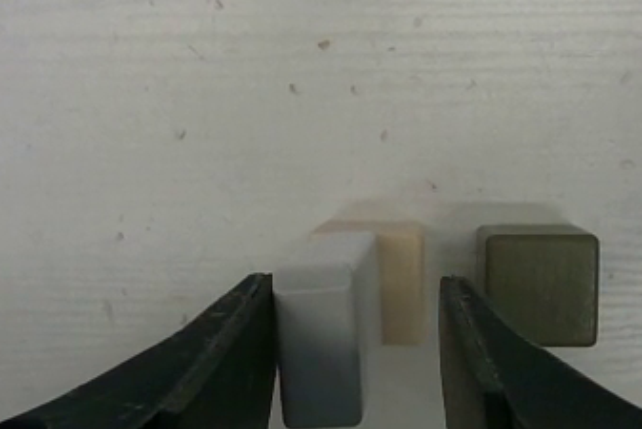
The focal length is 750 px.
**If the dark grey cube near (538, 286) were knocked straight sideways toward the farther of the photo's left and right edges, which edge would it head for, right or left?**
Left

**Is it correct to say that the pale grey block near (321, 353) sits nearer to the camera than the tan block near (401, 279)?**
Yes

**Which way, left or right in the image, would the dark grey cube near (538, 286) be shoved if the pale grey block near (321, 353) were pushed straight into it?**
Right

